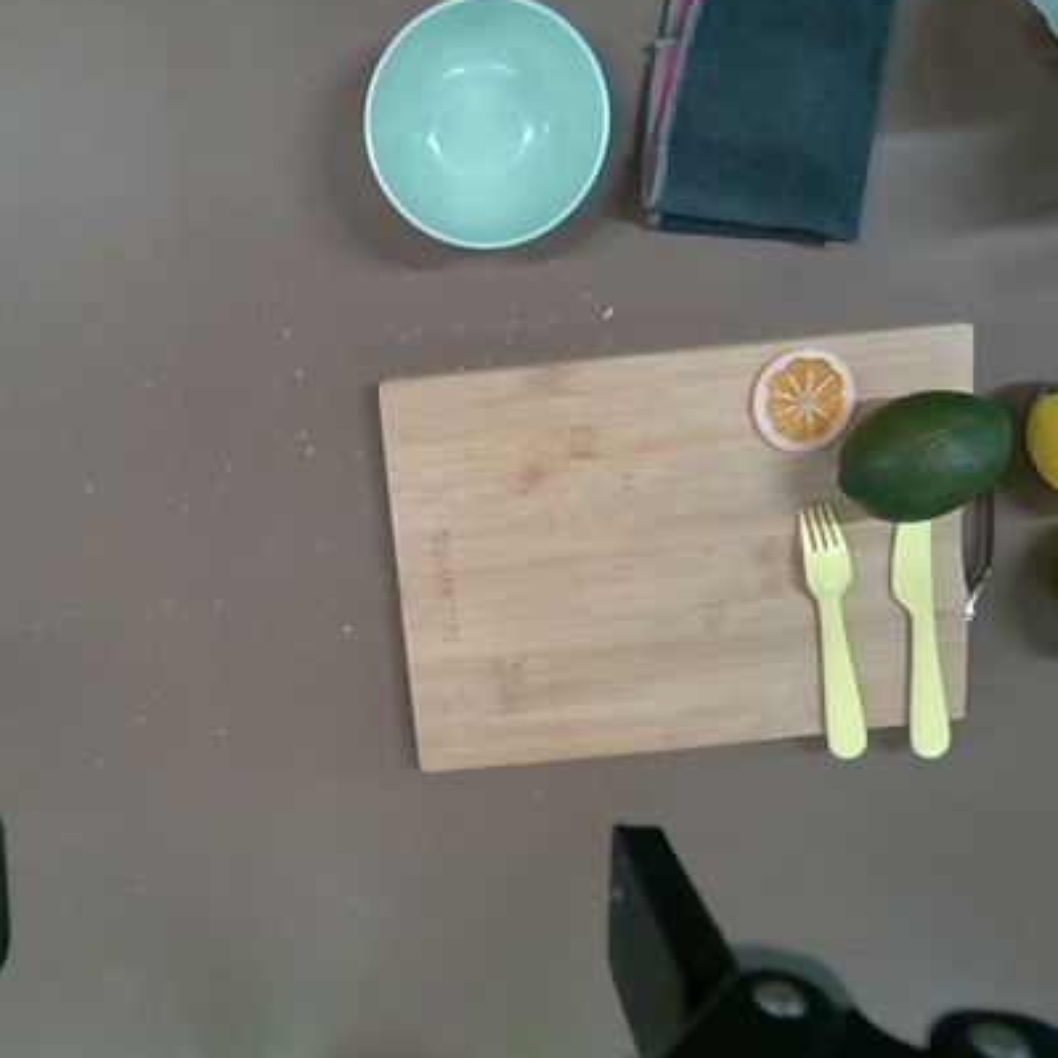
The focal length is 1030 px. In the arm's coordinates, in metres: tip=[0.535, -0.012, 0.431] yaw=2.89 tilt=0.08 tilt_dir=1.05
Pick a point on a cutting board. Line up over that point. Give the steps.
Cutting board: pixel (595, 513)
Going straight down, the gripper lands at: (375, 433)
Gap right in the picture ~ 0.124 m
Gap up in the picture ~ -0.045 m
Picture right, in the arm's axes = (cos(yaw), sin(yaw)) = (cos(2.89), sin(2.89)) = (-0.969, 0.249)
Picture up, in the arm's axes = (-sin(yaw), cos(yaw)) = (-0.249, -0.969)
Move = gap right * picture right + gap up * picture up = 0.124 * (-0.969, 0.249) + (-0.045) * (-0.249, -0.969) = (-0.109, 0.074) m
Goal = tip + move = (0.535, -0.012) + (-0.109, 0.074) = (0.426, 0.062) m
Length of the move = sqrt((-0.109)**2 + 0.074**2) = 0.132 m
Lined up before the move (within 0.02 m)? 0.132 >= 0.02, so no
